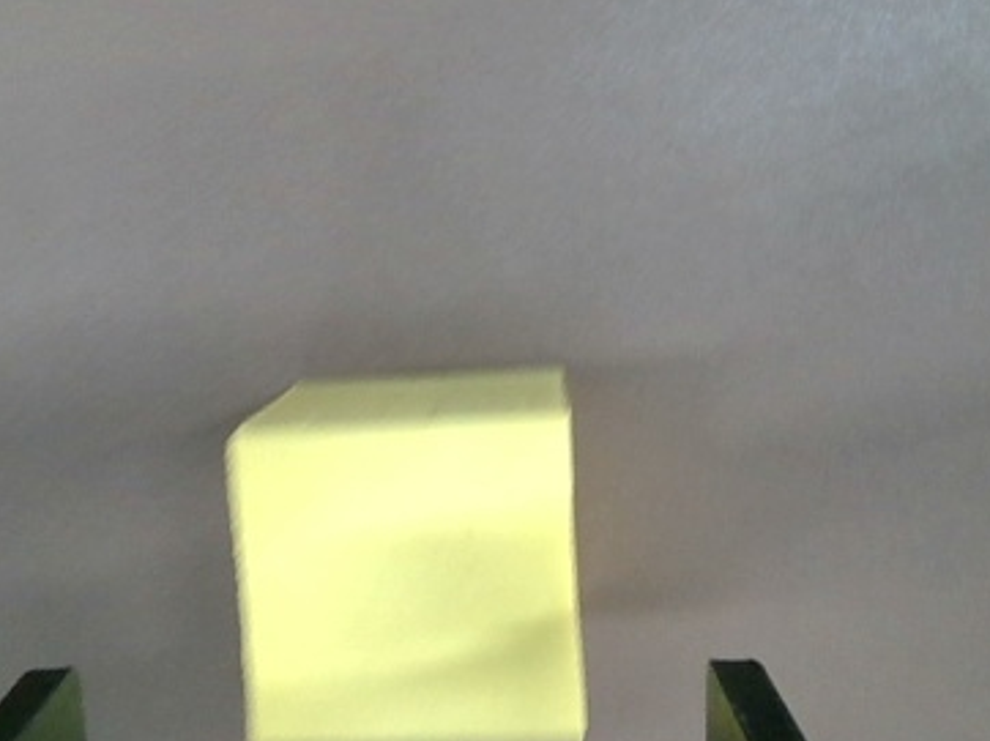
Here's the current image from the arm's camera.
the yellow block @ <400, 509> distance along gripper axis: 0.029 m
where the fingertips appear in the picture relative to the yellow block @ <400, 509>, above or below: below
